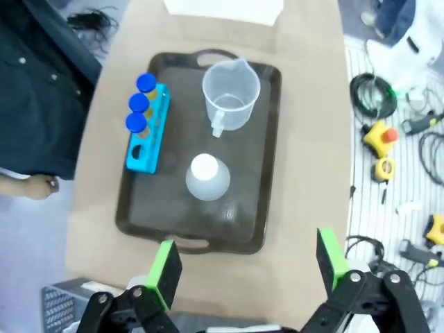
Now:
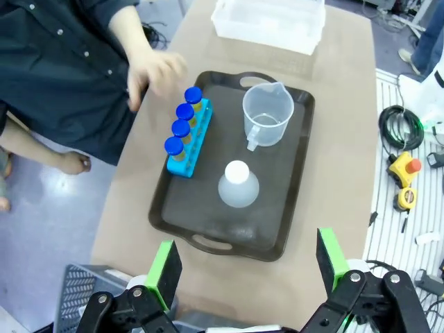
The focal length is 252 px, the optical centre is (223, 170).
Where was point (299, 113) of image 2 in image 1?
[265, 90]
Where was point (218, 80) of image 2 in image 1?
[173, 61]
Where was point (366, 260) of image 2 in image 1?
[349, 236]
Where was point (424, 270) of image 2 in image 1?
[408, 241]
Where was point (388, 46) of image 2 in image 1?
[349, 10]
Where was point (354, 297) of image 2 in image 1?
on the gripper
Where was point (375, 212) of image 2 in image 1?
[353, 186]
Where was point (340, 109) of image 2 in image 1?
[309, 82]
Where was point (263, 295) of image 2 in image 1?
[248, 288]
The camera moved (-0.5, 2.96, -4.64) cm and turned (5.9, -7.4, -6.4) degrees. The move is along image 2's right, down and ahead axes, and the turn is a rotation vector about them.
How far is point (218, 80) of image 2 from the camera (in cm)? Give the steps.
In image 1: (173, 61)
Lens distortion: too large to triangulate
Depth ≈ 60.1 cm
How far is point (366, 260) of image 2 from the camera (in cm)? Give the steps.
In image 1: (349, 236)
Lens distortion: too large to triangulate
Depth ≈ 58.6 cm
